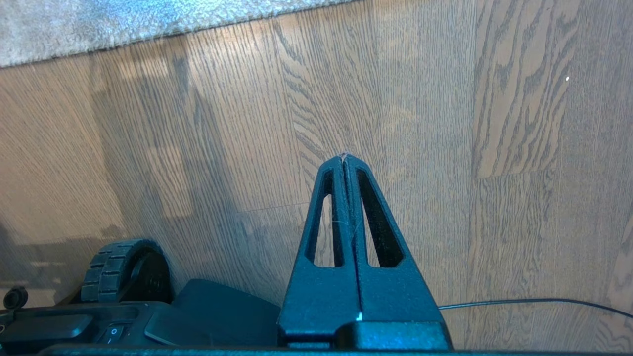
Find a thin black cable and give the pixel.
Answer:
(533, 301)

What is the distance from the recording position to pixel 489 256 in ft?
1.76

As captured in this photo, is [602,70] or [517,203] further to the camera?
[517,203]

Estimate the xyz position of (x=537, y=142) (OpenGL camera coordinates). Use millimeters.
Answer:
(317, 57, -457)

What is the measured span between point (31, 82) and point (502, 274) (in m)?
0.79

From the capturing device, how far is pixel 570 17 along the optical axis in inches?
15.40

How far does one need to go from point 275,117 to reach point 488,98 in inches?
11.61

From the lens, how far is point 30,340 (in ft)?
1.11

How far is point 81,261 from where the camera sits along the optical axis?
0.57 metres

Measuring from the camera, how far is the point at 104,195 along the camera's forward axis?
51.4cm

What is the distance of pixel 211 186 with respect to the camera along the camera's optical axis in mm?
502

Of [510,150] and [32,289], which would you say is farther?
[32,289]

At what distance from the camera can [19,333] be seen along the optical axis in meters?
0.35

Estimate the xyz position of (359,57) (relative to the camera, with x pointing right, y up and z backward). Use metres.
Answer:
(0.054, 0.163, -0.415)

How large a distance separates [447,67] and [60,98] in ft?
1.77

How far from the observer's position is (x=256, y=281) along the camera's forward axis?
57.8cm

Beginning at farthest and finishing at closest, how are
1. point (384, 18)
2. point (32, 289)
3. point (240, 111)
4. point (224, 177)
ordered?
point (32, 289)
point (224, 177)
point (240, 111)
point (384, 18)

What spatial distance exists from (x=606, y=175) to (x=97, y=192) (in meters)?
0.80
